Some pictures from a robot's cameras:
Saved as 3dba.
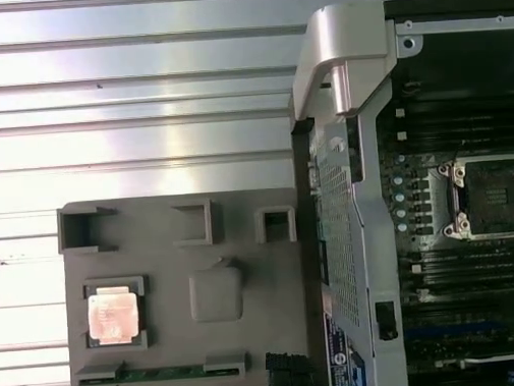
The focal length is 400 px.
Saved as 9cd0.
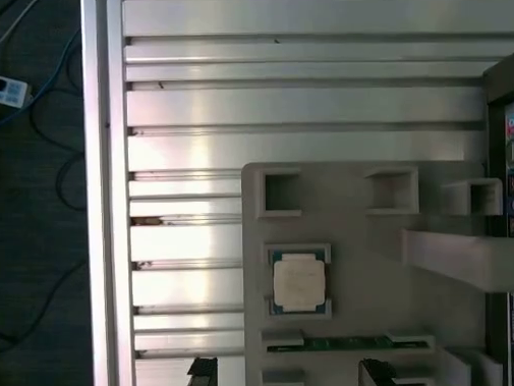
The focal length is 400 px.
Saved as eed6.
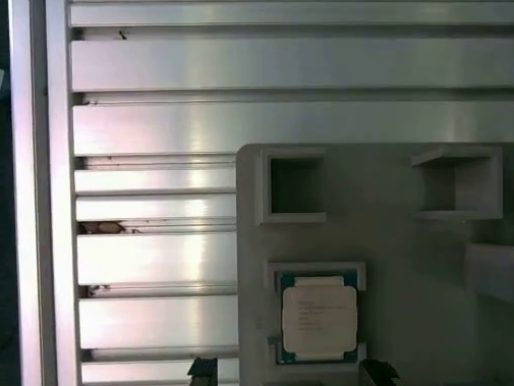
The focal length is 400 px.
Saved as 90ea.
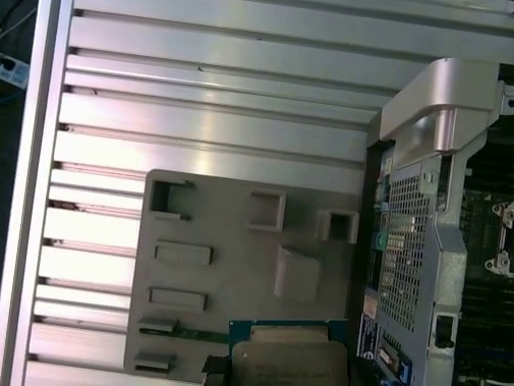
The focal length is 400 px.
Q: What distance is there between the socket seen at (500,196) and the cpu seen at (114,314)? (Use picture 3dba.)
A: I'd say 35.9 cm.
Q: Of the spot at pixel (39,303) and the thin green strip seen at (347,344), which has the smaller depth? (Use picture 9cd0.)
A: The thin green strip seen at (347,344) is nearer the lens.
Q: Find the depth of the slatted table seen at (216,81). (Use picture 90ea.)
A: It's roughly 42.1 cm from the lens.
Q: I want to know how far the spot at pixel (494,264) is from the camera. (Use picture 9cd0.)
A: Estimated at 21.4 cm.
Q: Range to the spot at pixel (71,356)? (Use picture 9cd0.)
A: It's roughly 116.4 cm from the lens.
